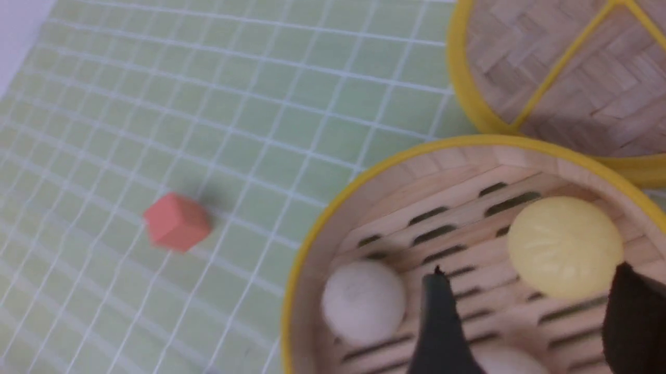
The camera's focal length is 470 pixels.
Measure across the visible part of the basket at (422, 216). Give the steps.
Actual size ≈ 12.6 cm
Opposite edges: (474, 135), (474, 349)
Apparent size = 349 − 135 = 214 px
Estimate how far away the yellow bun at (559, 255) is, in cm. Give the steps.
Actual size ≈ 5.4 cm
Opposite edges: (541, 292), (587, 202)
Apparent size = √((587 − 541)² + (292 − 202)²) = 101 px
Distance from the camera = focal length × actual size / apparent size = 470 × 5.4 / 101 = 25.1 cm
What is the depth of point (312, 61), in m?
0.431
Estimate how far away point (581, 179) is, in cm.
26.4
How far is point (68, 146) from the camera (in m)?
0.562
